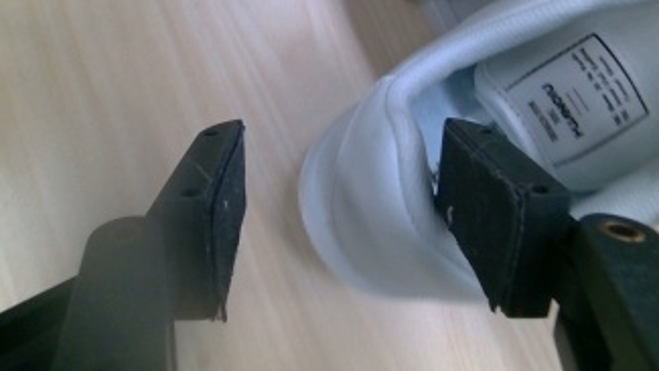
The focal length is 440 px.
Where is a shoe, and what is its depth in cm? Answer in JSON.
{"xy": [657, 159], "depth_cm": 12.7}
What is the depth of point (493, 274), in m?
0.08
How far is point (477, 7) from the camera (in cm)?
23.6
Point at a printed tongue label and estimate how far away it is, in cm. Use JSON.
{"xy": [574, 92], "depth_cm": 14.3}
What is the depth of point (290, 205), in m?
0.21
